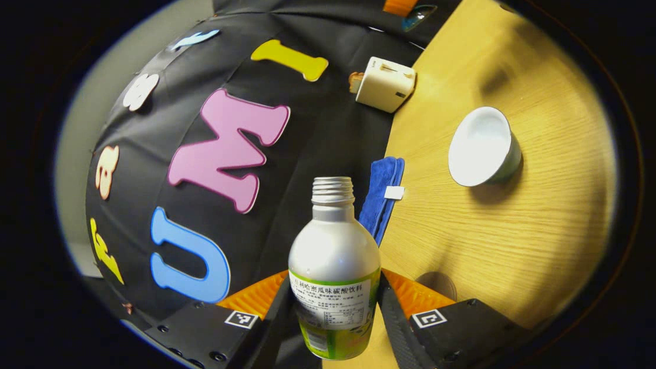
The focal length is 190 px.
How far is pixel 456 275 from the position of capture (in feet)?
0.43

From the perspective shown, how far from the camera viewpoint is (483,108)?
10.8 cm

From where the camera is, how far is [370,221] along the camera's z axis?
0.39m

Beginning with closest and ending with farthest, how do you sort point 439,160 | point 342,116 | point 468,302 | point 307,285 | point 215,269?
point 468,302 < point 307,285 < point 439,160 < point 215,269 < point 342,116

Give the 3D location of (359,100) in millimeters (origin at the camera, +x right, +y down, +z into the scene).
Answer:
(98, -315, 562)

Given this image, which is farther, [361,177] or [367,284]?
[361,177]

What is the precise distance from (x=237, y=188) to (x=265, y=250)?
0.658 ft

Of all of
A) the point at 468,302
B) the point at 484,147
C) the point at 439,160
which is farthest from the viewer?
the point at 439,160

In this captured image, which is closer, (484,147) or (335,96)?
(484,147)

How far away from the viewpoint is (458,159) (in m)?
0.14

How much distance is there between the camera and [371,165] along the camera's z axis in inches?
21.94

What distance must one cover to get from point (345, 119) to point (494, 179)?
51.1 centimetres

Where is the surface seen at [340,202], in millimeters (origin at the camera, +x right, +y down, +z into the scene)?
(7, 11, 102)

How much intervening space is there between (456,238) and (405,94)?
1.611 feet

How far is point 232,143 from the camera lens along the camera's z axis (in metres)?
0.46

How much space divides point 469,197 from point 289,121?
19.18 inches

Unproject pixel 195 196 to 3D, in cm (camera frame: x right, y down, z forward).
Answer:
(-36.8, 3.7, 43.2)

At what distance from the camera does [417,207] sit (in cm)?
27.4

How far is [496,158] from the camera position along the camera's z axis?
9.6cm

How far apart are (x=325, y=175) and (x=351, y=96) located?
32.4 centimetres

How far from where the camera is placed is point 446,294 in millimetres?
125

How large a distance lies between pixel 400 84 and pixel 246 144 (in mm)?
471

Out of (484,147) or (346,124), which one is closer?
(484,147)
